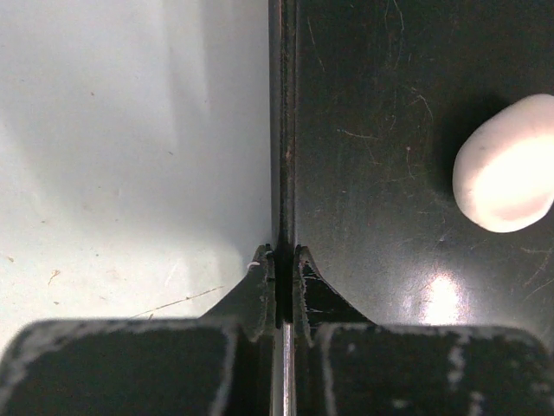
Query: Distance of pixel (484, 244) from the lens?
Result: Approximately 18.2 cm.
Query: What's the as-the-crow-flies distance from pixel (484, 244) to pixel (493, 17)?
Result: ~10.3 cm
Query: Where along the depth axis is pixel (516, 237), counting from the camera?
Result: Roughly 18.8 cm.
Query: i need the depth for pixel (86, 224)
Result: 12.6 cm or so.
